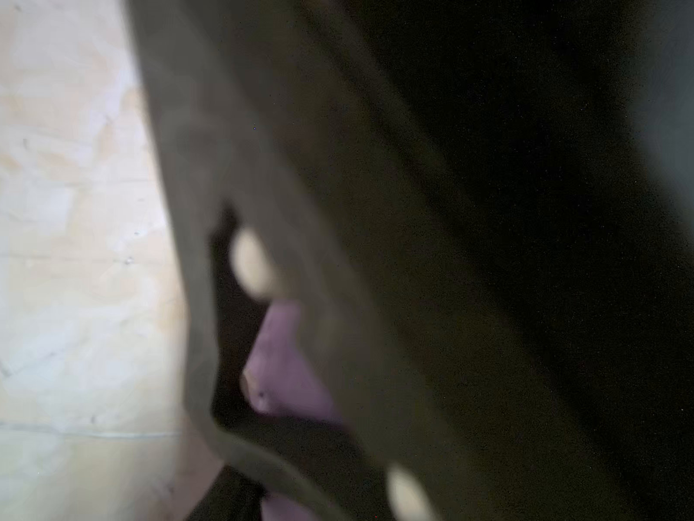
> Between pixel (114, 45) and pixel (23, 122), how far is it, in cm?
3.5 cm
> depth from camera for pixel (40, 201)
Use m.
0.071 m
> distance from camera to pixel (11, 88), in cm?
6.8 cm
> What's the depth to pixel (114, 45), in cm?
8.5 cm
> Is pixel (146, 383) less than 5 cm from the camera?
no
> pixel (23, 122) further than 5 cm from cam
yes
